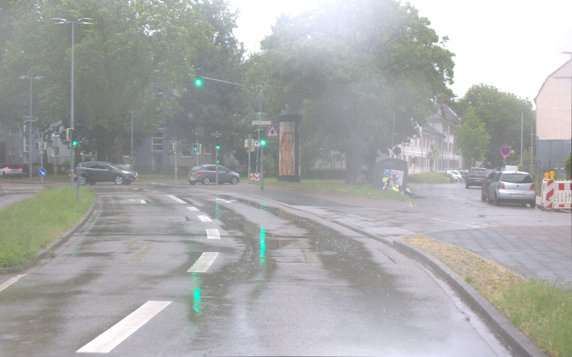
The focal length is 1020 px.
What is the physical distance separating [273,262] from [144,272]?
4166 centimetres

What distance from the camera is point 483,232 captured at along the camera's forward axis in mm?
21342

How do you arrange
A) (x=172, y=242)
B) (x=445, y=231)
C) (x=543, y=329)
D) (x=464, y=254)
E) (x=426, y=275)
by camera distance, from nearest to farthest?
(x=543, y=329)
(x=426, y=275)
(x=464, y=254)
(x=172, y=242)
(x=445, y=231)

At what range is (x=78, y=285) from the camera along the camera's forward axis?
1202 cm

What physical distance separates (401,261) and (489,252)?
2.41 meters

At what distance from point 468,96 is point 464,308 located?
43221 millimetres

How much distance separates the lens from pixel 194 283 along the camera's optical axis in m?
12.5

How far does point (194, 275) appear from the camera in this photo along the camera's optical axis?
43.1 feet

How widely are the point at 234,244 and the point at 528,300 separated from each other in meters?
8.62

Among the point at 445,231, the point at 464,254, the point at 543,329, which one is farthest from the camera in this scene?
the point at 445,231

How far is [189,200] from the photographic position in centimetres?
3801

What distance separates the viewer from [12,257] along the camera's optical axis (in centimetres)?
1349

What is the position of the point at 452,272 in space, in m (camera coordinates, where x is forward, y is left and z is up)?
(13.56, -2.23, -1.30)

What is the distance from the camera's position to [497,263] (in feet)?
48.4

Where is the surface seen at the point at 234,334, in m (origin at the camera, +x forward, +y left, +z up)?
(8.90, 0.43, -1.38)

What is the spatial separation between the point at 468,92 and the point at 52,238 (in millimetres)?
38615

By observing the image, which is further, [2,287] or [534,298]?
[2,287]

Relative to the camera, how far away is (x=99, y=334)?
891 cm

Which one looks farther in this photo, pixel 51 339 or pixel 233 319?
pixel 233 319

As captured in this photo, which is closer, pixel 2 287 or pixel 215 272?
pixel 2 287

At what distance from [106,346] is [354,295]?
13.4ft

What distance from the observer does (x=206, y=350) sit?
321 inches

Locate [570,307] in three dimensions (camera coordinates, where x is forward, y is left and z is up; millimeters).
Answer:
(9093, -2551, -1173)
